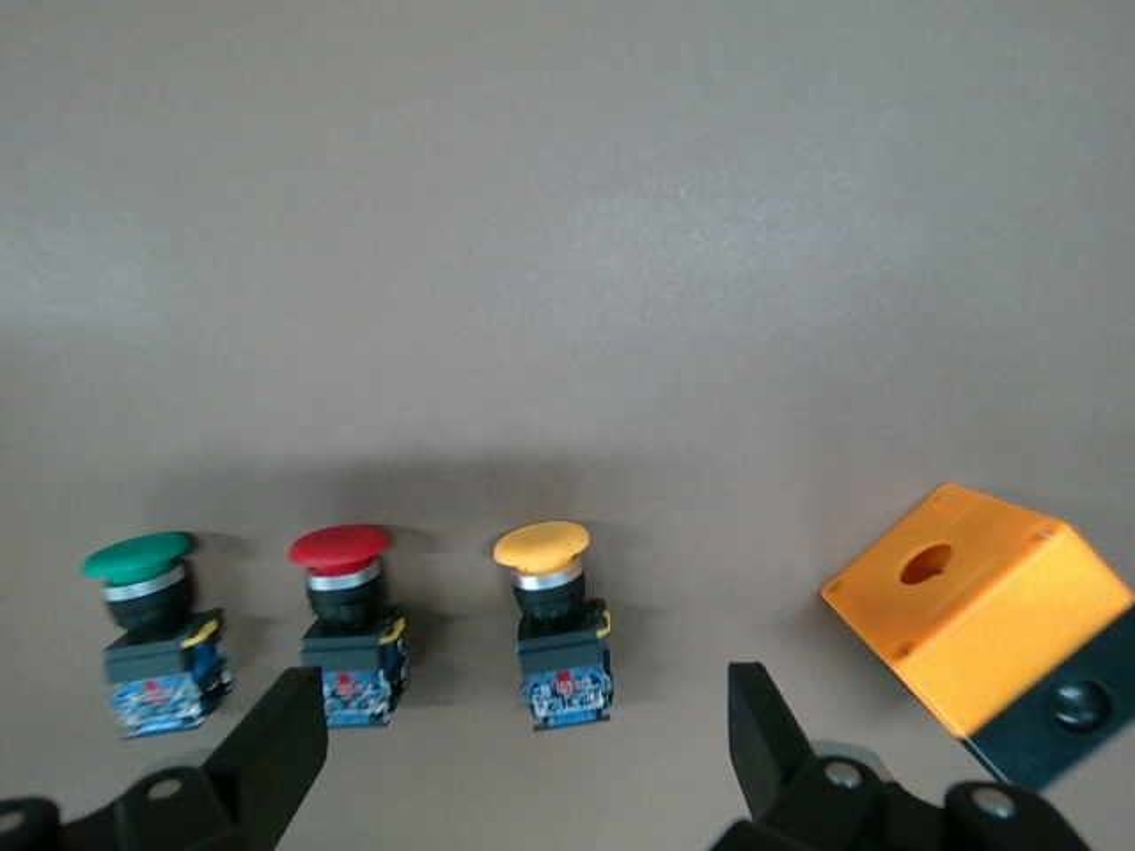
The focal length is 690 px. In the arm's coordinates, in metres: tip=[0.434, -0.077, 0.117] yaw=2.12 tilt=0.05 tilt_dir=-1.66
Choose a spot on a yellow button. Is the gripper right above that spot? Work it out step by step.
Yellow button: at (554, 612)
Where the gripper would land: (551, 561)
Error right in the image ≈ 0.001 m
Error up in the image ≈ -0.022 m
Image right, in the arm's axes = (cos(yaw), sin(yaw)) = (cos(2.12), sin(2.12)) = (-0.522, 0.853)
Image up, in the arm's axes = (-sin(yaw), cos(yaw)) = (-0.853, -0.522)
Move = error right × image right + error up × image up = 0.001 × (-0.522, 0.853) + (-0.022) × (-0.853, -0.522) = (0.018, 0.012) m
Target = tip + move = (0.434, -0.077) + (0.018, 0.012) = (0.452, -0.065) m
Distance to move = √(0.018² + 0.012²) = 0.022 m
Lined up (within 0.02 m)? 0.022 ≥ 0.02, so no
